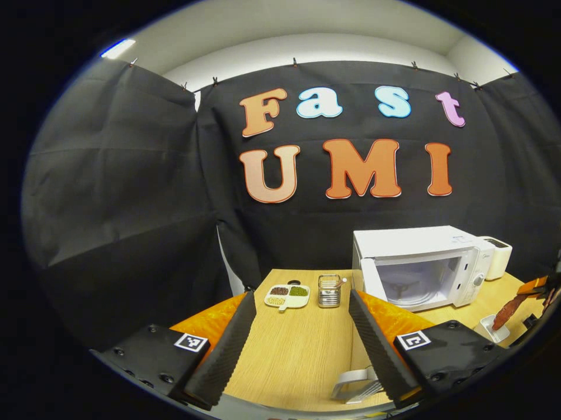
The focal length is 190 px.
Q: I need to know: is the surface at (320, 342) nearer the camera than the surface at (285, 301) is?
A: yes
Q: In terms of distance to the camera, which is greater: the surface at (335, 117) or the surface at (256, 262)?
A: the surface at (256, 262)
Q: Next, the distance between the surface at (397, 129) and the surface at (335, 117).
A: roughly 0.316 metres
Q: Which is nearest the camera out of the surface at (397, 129) and the surface at (221, 140)?
A: the surface at (397, 129)
